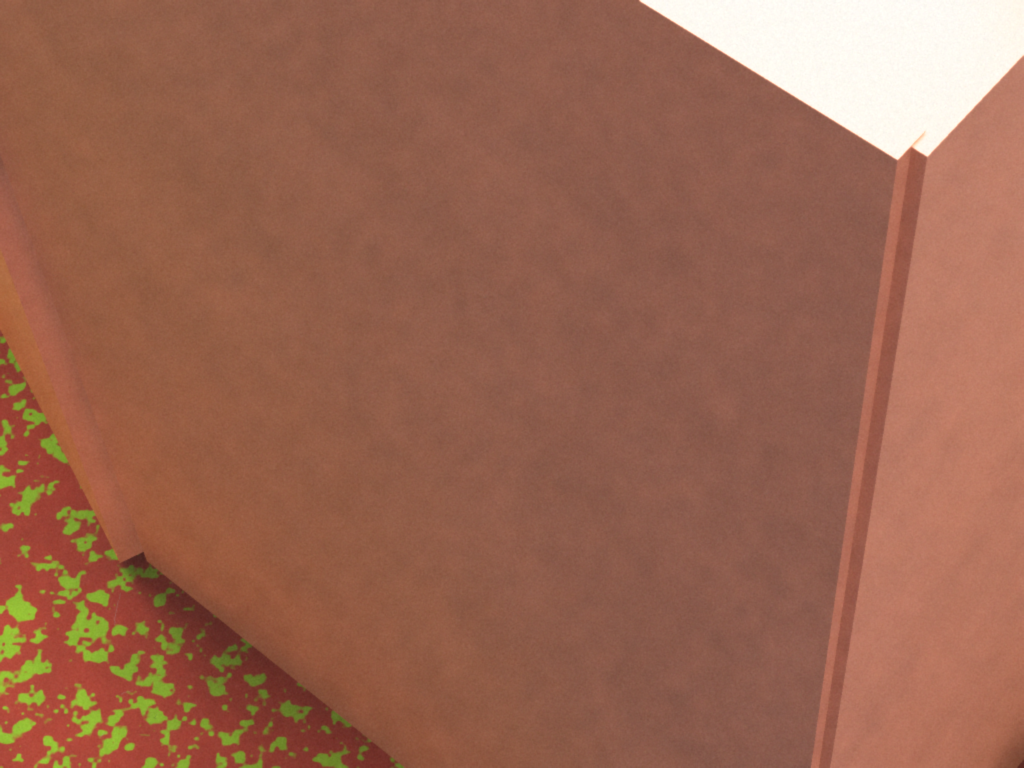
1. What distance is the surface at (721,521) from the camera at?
Approximately 23.9 in
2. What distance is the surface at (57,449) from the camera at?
Approximately 41.5 in
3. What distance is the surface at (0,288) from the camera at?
Approximately 37.0 in
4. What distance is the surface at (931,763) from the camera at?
Approximately 31.7 in
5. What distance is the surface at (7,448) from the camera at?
Approximately 41.6 in
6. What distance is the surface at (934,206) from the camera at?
Approximately 18.4 in
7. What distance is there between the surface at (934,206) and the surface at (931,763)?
Approximately 14.7 in
